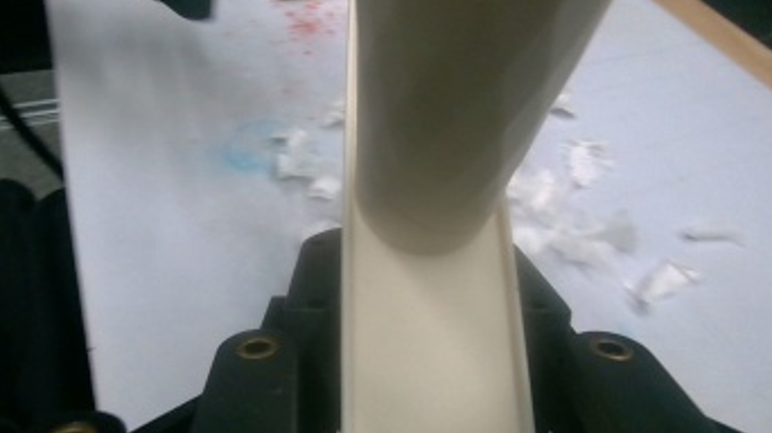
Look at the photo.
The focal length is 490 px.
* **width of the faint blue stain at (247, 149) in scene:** 2.7 cm
